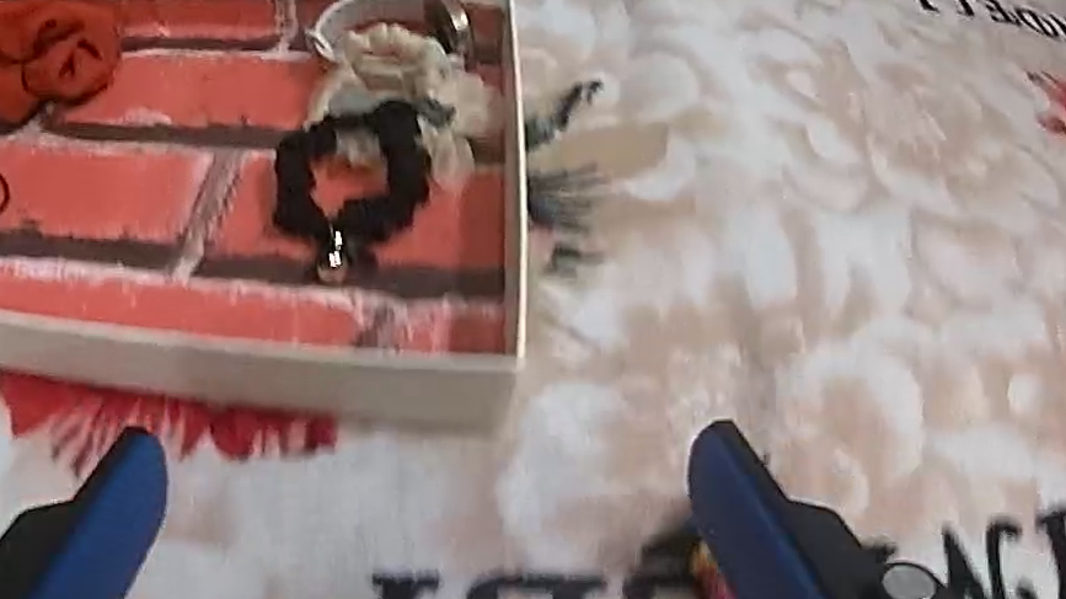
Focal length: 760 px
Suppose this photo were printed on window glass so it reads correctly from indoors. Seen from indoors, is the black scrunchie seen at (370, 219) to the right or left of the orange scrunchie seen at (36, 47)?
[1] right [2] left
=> [1] right
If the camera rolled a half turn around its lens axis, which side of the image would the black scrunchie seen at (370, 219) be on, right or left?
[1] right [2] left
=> [1] right
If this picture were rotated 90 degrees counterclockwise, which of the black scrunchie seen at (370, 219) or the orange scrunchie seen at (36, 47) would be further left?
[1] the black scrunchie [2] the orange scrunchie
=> [2] the orange scrunchie
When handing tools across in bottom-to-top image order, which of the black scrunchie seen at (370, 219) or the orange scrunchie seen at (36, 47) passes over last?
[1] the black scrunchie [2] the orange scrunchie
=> [2] the orange scrunchie
